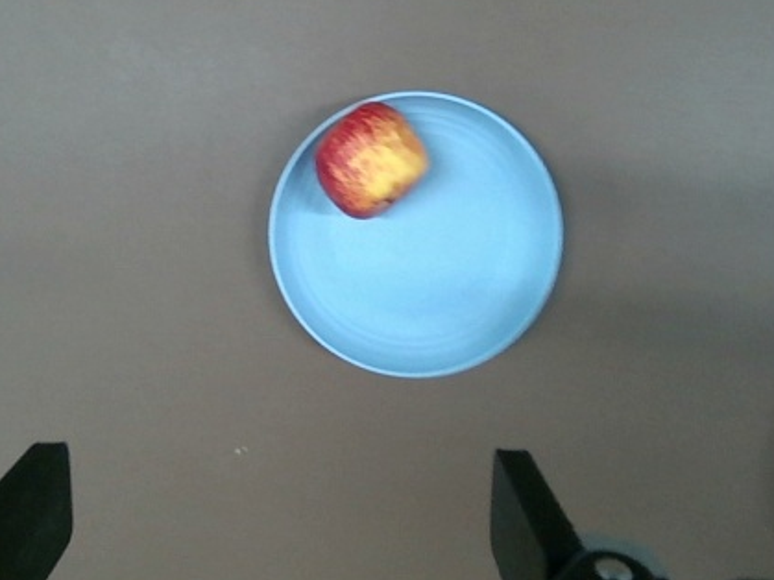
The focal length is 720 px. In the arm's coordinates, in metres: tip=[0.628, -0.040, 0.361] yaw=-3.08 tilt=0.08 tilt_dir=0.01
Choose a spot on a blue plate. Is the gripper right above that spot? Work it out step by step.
Blue plate: at (418, 290)
Spot straight below the gripper: (355, 264)
Gap right in the picture ~ 0.045 m
Gap up in the picture ~ -0.020 m
Picture right, in the arm's axes = (cos(yaw), sin(yaw)) = (cos(-3.08), sin(-3.08)) = (-0.998, -0.062)
Picture up, in the arm's axes = (-sin(yaw), cos(yaw)) = (0.062, -0.998)
Move = gap right * picture right + gap up * picture up = 0.045 * (-0.998, -0.062) + (-0.020) * (0.062, -0.998) = (-0.046, 0.017) m
Target = tip + move = (0.628, -0.040) + (-0.046, 0.017) = (0.582, -0.023) m
Distance to move = sqrt((-0.046)**2 + 0.017**2) = 0.049 m
Lined up (within 0.02 m)? 0.049 >= 0.02, so no
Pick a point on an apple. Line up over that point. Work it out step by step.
Apple: at (372, 157)
Spot straight below the gripper: (355, 264)
Gap right in the picture ~ 0.015 m
Gap up in the picture ~ 0.076 m
Picture right, in the arm's axes = (cos(yaw), sin(yaw)) = (cos(-3.08), sin(-3.08)) = (-0.998, -0.062)
Picture up, in the arm's axes = (-sin(yaw), cos(yaw)) = (0.062, -0.998)
Move = gap right * picture right + gap up * picture up = 0.015 * (-0.998, -0.062) + 0.076 * (0.062, -0.998) = (-0.010, -0.077) m
Target = tip + move = (0.628, -0.040) + (-0.010, -0.077) = (0.618, -0.117) m
Distance to move = sqrt((-0.010)**2 + (-0.077)**2) = 0.078 m
Already lined up (within 0.02 m)? 0.078 >= 0.02, so no
